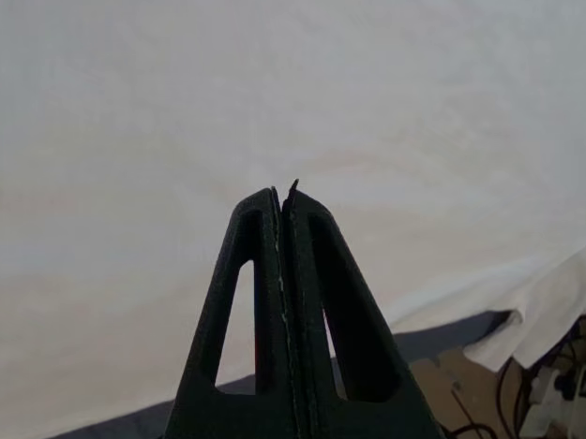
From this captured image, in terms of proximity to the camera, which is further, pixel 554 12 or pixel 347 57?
pixel 554 12

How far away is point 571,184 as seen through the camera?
408 mm

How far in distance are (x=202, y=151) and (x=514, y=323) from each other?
0.257m

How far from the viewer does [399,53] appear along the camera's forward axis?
31.8cm

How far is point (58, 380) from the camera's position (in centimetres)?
23.7

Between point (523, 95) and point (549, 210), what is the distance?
75 millimetres

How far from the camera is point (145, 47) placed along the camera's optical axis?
9.41 inches

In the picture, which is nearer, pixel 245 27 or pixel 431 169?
pixel 245 27

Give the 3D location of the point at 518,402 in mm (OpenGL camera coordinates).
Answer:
(412, -341, -1174)

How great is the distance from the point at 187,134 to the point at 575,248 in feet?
0.943

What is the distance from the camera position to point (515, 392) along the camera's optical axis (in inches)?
46.12

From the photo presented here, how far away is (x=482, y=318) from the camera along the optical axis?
404 mm

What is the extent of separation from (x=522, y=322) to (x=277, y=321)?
1.183 ft

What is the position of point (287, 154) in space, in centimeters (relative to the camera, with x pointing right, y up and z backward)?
(-0.3, 2.9, -27.9)

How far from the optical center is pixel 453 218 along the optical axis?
349 millimetres

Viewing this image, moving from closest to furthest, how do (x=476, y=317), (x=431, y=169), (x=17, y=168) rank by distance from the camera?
(x=17, y=168), (x=431, y=169), (x=476, y=317)

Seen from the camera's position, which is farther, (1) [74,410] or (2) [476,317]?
(2) [476,317]

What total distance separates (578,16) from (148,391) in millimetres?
344

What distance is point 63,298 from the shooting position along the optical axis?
22.9 centimetres

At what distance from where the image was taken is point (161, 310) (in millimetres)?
256

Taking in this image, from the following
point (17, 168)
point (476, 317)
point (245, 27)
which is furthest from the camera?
point (476, 317)

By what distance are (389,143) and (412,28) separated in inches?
2.42

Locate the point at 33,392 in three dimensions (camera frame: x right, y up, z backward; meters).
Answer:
(-0.103, -0.069, -0.232)
